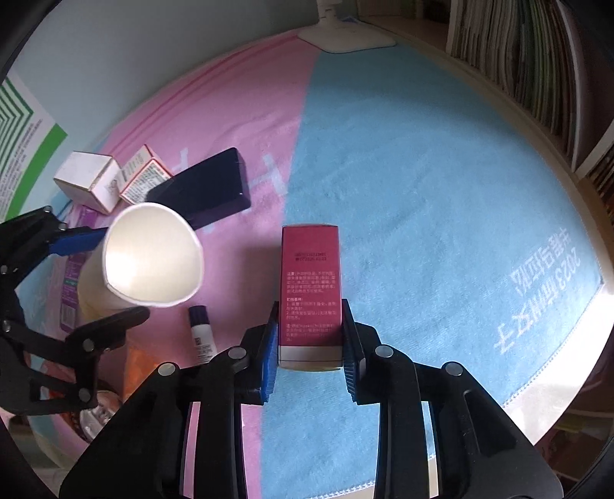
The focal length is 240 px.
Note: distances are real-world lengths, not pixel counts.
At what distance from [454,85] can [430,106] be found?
78mm

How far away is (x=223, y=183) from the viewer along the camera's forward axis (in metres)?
0.150

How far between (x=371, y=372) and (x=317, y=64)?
318 millimetres

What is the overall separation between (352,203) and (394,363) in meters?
0.106

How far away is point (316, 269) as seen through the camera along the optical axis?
107 millimetres

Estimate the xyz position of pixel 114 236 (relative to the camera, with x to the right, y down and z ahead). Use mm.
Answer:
(-112, -8, 101)

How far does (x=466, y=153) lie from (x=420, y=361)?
0.162 metres

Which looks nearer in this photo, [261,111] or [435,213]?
[435,213]

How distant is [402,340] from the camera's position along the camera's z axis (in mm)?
117

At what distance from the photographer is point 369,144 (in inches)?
6.54

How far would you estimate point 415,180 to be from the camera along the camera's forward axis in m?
0.149

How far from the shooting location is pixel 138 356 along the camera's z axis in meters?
0.122

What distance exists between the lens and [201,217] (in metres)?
0.151

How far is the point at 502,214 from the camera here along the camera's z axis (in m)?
0.129

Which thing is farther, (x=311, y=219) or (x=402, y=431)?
(x=311, y=219)

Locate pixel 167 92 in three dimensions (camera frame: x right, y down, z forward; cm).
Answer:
(-25.3, -28.0, 29.0)

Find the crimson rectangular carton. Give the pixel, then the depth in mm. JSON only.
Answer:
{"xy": [311, 287], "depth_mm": 105}

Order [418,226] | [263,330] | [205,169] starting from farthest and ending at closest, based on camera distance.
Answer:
[205,169] → [418,226] → [263,330]
